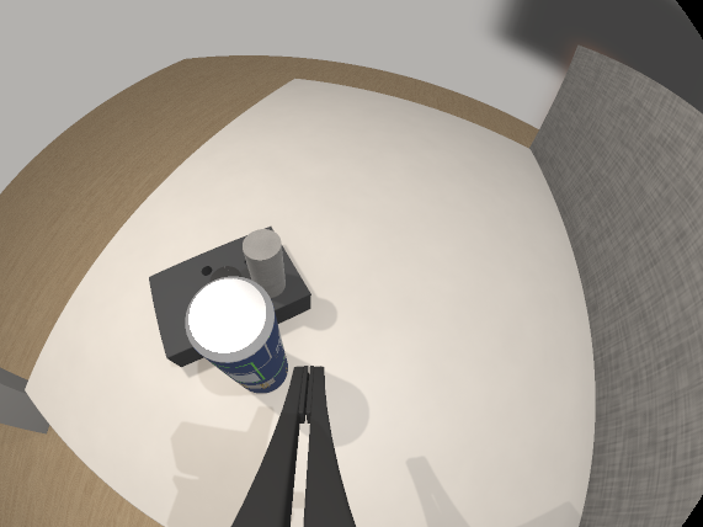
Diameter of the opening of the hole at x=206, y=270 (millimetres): 12 mm
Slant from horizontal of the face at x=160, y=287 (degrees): 0°
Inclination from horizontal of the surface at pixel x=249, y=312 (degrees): 0°
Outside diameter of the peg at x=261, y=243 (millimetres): 32 mm
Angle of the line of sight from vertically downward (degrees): 36°
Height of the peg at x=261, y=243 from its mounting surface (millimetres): 63 mm
